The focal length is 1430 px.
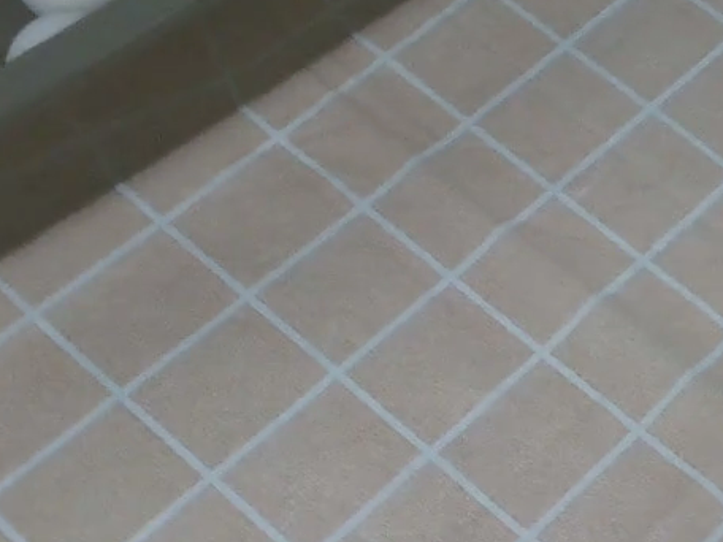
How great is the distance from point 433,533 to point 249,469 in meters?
0.06

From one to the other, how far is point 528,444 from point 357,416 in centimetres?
5.1

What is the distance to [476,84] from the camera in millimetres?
495

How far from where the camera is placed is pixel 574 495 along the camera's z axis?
0.41 m

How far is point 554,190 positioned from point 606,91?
4.7 cm

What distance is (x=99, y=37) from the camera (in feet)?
1.28

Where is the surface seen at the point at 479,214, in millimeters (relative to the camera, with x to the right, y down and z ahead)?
(38, -18, 465)

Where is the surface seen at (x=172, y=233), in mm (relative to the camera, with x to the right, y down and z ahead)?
(-58, -11, 469)

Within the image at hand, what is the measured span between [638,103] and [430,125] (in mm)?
71

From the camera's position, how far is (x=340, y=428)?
0.43 m

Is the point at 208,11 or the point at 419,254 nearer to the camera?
the point at 208,11

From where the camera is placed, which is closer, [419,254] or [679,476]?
[679,476]

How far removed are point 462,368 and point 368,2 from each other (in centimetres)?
13.4

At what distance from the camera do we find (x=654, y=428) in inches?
16.43

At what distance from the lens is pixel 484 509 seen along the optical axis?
407 mm

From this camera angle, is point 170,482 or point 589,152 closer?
point 170,482

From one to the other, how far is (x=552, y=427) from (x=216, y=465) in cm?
9.8

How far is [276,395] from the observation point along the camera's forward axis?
43.4 cm

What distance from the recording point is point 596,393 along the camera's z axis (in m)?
0.42

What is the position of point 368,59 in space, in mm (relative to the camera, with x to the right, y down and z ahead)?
(3, -72, 504)

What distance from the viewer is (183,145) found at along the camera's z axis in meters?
0.49
